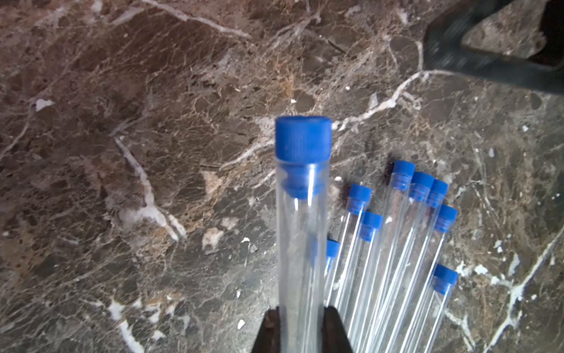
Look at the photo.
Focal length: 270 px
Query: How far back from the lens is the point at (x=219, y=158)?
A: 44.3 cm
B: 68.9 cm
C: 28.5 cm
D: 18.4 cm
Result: D
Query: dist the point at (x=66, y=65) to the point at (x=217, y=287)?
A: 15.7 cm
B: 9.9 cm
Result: A
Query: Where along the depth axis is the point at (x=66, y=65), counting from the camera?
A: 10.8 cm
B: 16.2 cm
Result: B
